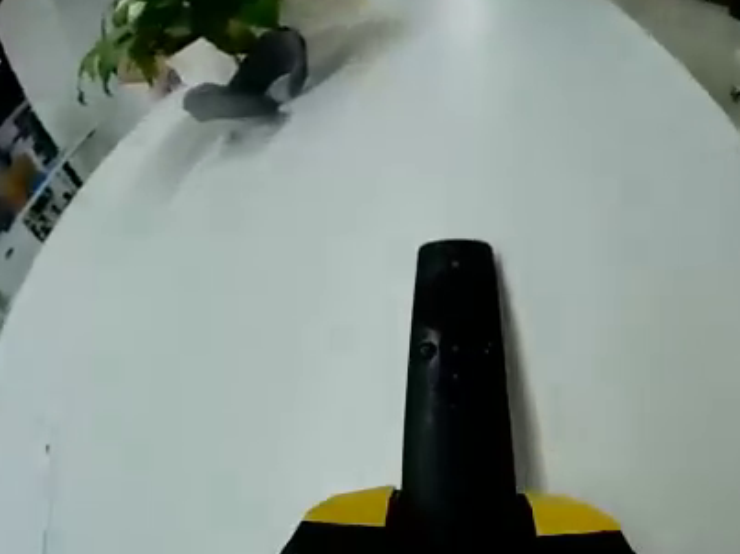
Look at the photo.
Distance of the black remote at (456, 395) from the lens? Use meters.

Depth: 0.120 m.

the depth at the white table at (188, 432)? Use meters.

Depth: 0.201 m.

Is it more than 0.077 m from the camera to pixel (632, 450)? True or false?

true

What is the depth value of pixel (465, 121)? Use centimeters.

28.5 cm or so.

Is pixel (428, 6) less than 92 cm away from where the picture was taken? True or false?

true

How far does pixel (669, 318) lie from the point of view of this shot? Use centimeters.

Roughly 13.9 cm from the viewpoint.

